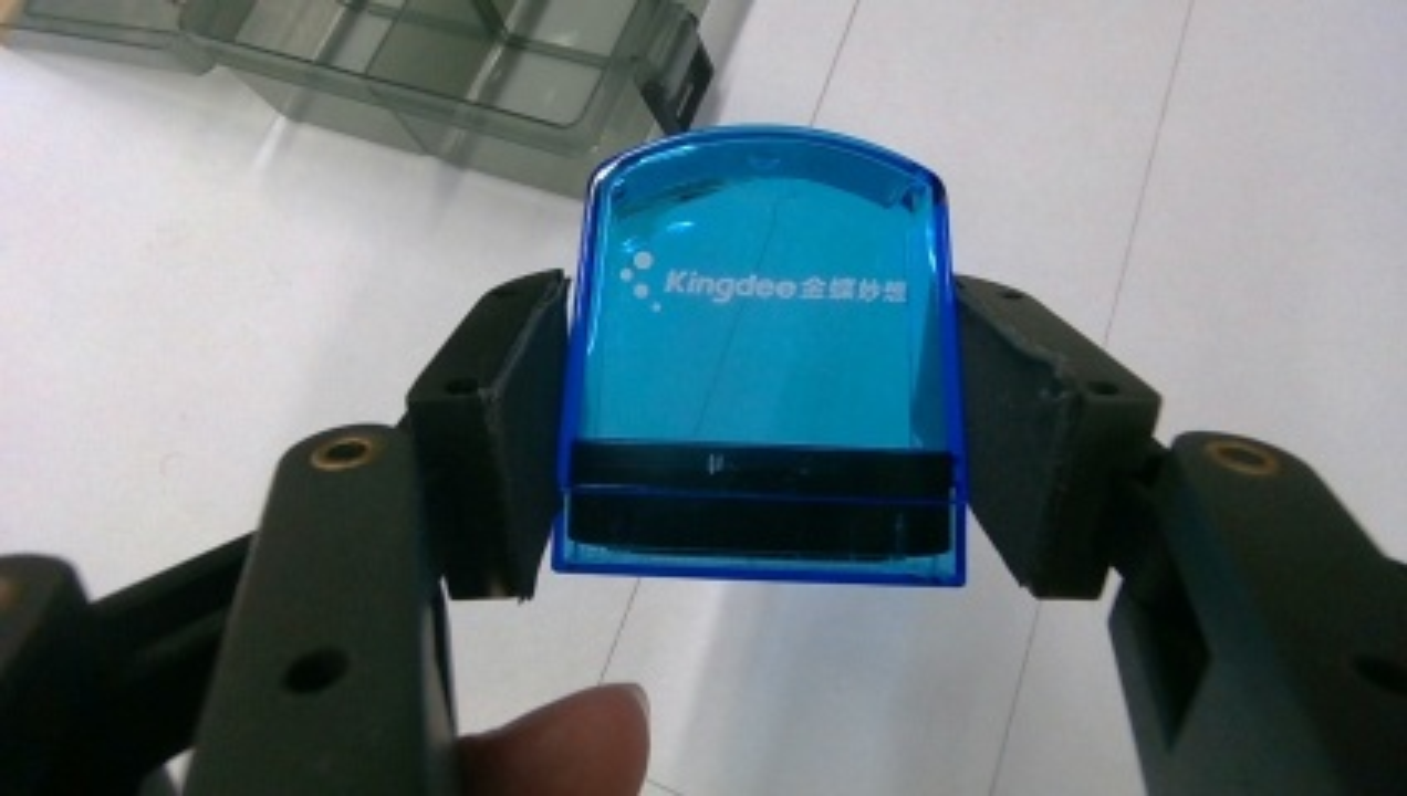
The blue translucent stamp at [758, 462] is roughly 52 mm across.
